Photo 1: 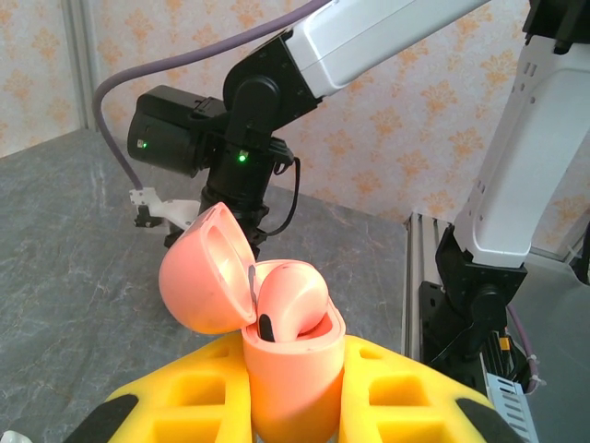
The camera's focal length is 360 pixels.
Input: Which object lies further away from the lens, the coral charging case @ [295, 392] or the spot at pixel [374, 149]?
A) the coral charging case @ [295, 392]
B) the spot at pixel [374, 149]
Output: B
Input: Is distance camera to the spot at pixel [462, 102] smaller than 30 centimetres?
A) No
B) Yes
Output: A
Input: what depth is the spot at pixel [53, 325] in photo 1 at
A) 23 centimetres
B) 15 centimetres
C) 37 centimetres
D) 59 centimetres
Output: C
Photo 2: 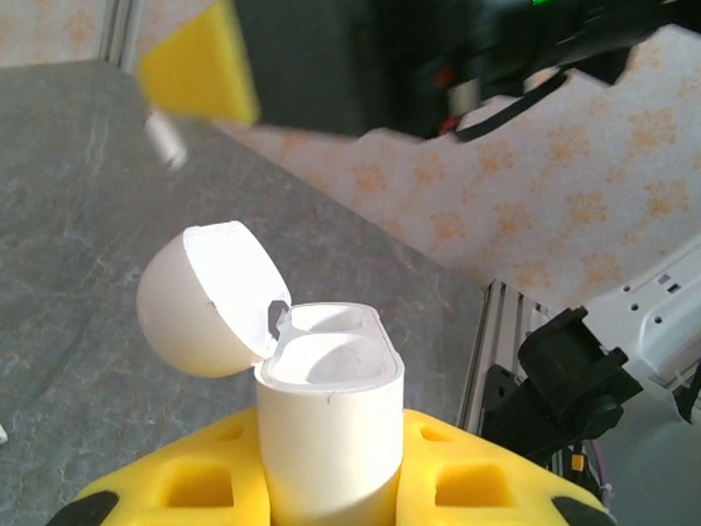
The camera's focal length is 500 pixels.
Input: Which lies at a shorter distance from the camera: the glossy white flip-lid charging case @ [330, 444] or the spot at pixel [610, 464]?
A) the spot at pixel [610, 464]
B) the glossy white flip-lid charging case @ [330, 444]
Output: B
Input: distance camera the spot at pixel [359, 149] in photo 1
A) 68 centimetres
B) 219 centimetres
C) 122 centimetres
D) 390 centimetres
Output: A
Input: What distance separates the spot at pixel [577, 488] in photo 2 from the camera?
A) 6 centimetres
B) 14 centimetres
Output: A
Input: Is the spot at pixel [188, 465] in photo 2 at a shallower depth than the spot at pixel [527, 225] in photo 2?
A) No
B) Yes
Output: B
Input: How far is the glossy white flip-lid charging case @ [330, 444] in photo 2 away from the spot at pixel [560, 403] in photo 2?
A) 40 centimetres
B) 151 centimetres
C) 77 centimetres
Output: A
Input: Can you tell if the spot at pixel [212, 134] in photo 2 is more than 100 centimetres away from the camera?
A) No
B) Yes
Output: A
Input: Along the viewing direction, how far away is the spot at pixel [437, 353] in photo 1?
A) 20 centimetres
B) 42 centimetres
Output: B
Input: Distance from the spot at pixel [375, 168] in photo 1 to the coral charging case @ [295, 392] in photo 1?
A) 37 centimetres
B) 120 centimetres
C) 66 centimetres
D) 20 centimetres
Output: C
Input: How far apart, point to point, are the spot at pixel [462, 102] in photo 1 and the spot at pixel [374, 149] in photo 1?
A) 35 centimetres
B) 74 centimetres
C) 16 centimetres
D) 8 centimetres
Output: C
